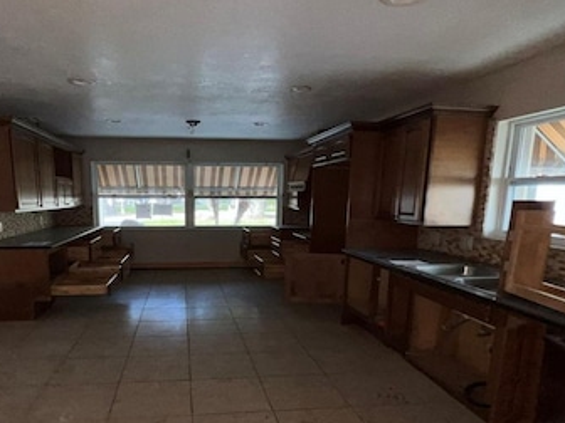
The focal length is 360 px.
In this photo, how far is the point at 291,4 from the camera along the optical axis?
2025 millimetres

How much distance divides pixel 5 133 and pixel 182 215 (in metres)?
3.45

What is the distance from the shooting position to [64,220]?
5.99m

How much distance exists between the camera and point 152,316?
3.91 meters

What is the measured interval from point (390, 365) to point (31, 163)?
441cm

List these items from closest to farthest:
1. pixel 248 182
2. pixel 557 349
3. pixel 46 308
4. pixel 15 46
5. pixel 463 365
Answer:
1. pixel 557 349
2. pixel 15 46
3. pixel 463 365
4. pixel 46 308
5. pixel 248 182

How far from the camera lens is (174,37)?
2337mm

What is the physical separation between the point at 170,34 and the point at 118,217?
4921 mm

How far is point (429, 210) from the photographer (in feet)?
11.2

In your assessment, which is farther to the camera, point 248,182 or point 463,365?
point 248,182

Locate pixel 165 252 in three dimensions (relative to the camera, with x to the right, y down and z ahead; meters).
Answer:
(-2.28, 0.80, 6.51)

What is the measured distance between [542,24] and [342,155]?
2045 millimetres

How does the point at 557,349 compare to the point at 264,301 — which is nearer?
the point at 557,349

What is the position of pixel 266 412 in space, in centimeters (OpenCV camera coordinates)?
(-13, 133, 225)

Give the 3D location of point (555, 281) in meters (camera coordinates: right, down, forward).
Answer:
(1.84, 0.51, 2.78)

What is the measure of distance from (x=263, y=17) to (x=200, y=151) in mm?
4663

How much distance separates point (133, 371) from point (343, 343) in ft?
6.42

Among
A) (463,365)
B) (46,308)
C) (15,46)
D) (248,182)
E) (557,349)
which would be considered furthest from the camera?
(248,182)

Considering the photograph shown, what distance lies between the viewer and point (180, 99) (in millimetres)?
3829

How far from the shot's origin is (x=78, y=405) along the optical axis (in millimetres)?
2120

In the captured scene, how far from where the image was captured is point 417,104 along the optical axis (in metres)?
4.36

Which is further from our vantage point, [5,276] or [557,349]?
[5,276]

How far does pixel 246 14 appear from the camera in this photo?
82.7 inches
